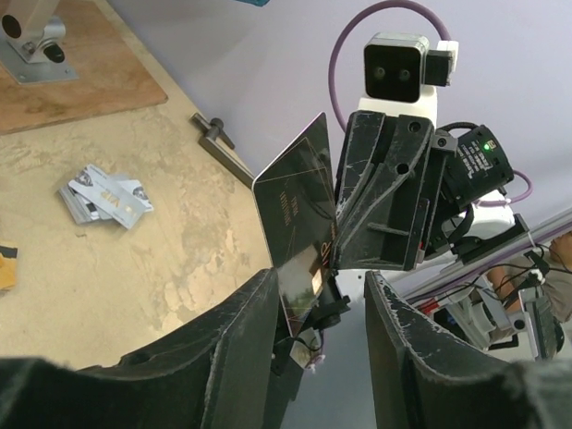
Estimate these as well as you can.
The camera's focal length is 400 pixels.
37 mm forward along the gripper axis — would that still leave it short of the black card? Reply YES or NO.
NO.

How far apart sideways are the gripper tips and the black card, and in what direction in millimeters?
Left by 9 mm.

